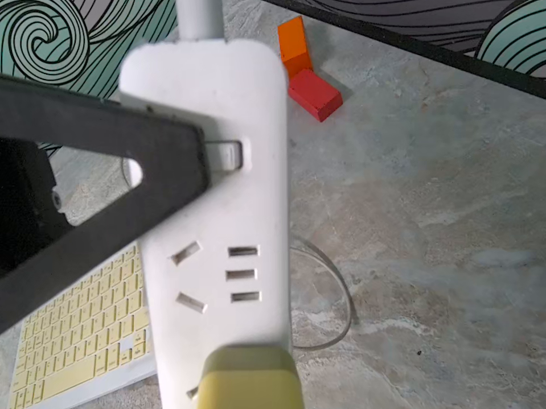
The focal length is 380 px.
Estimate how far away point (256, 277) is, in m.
0.108
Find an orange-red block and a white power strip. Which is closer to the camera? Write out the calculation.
Orange-red block: at (290, 32), depth ≈ 42.4 cm
White power strip: at (214, 255), depth ≈ 10.6 cm
Comparison: 10.6 < 42.4
Closer to the camera: white power strip
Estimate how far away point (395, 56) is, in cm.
38.2
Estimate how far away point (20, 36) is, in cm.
53.4
